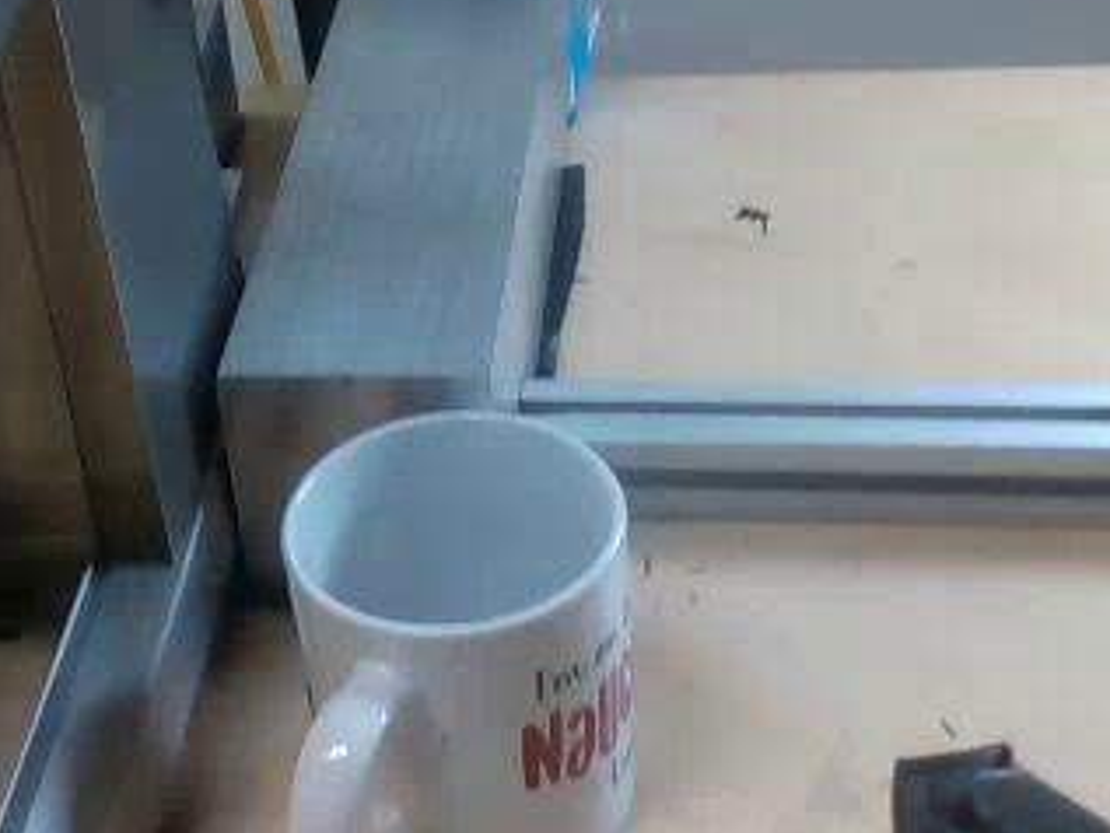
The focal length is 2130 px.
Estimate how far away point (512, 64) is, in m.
0.708
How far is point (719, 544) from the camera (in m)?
0.623
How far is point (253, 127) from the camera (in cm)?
84.9
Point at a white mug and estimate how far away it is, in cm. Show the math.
Position in the image: (449, 537)
Opposite edges: (309, 686), (631, 679)
Span in pixels = √((631 - 309)² + (686 - 679)²) = 322 px
Actual span ≈ 7.7 cm
Depth = focal length × actual span / span in pixels = 2130 × 7.7 / 322 = 50.9 cm
